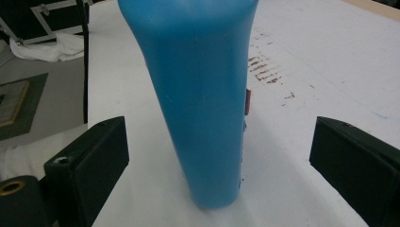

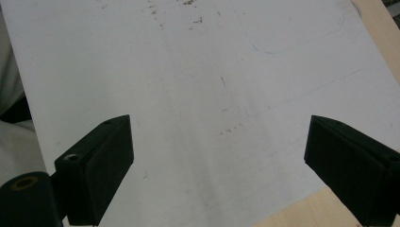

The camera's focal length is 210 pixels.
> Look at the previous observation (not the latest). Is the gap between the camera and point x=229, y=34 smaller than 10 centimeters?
Yes
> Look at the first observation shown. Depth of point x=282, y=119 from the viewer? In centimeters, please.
Roughly 22.6 centimeters
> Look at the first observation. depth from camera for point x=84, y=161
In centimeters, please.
Roughly 6.4 centimeters
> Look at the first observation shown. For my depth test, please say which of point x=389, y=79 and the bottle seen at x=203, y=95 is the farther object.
Point x=389, y=79
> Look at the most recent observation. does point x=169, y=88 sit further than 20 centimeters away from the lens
Yes
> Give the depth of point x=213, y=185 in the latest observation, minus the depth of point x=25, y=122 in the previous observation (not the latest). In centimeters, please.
-98.1 centimeters
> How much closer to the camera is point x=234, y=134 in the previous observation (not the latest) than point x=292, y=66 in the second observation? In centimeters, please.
19.9 centimeters
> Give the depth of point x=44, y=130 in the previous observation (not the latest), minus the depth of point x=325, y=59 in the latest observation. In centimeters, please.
87.0 centimeters
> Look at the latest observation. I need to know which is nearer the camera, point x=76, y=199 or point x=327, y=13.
Point x=76, y=199
